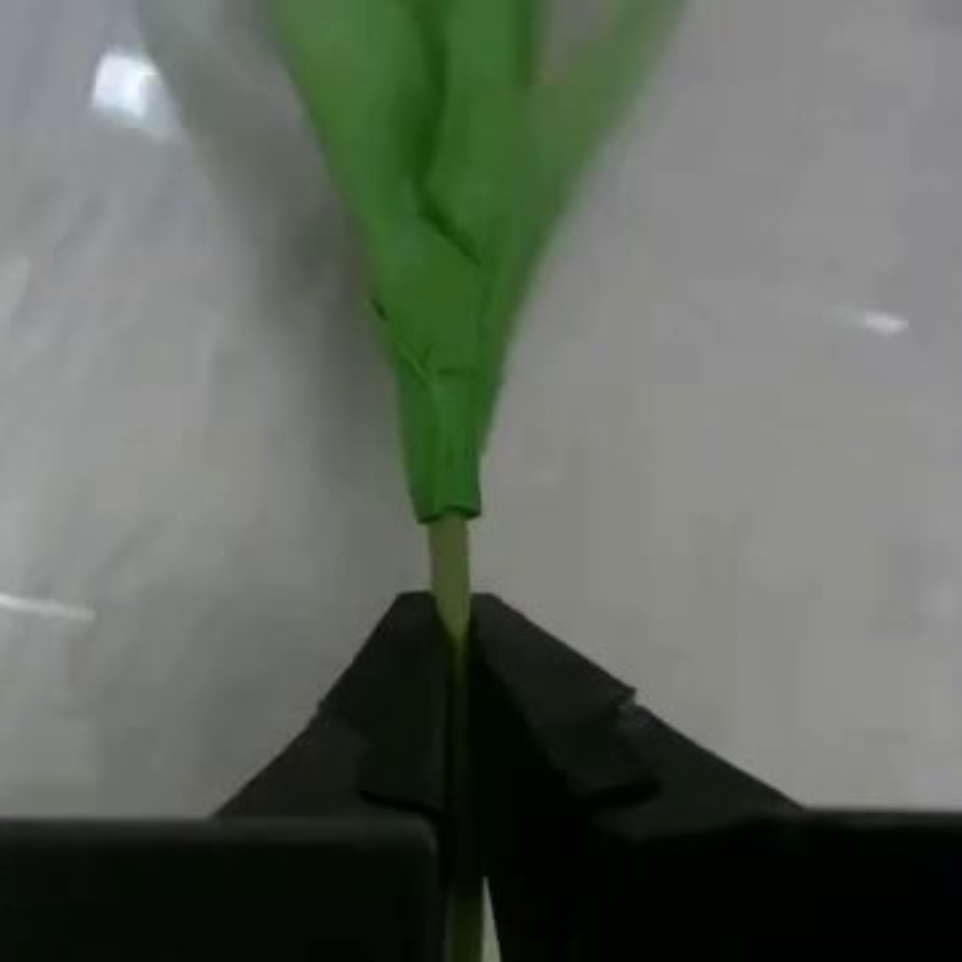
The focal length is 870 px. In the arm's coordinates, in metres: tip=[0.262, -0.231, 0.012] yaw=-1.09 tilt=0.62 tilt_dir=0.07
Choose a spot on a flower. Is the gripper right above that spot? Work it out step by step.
Flower: pixel (452, 244)
Spot straight below the gripper: (398, 645)
Error right in the picture ≈ -0.001 m
Error up in the picture ≈ 0.049 m
Picture right, in the arm's axes = (cos(yaw), sin(yaw)) = (cos(-1.09), sin(-1.09)) = (0.462, -0.887)
Picture up, in the arm's axes = (-sin(yaw), cos(yaw)) = (0.887, 0.462)
Move = error right × picture right + error up × picture up = -0.001 × (0.462, -0.887) + 0.049 × (0.887, 0.462) = (0.043, 0.024) m
New position = tip + move = (0.262, -0.231) + (0.043, 0.024) = (0.305, -0.207) m
Length of the move = √(0.043² + 0.024²) = 0.049 m
Lined up (within 0.02 m)? 0.049 ≥ 0.02, so no
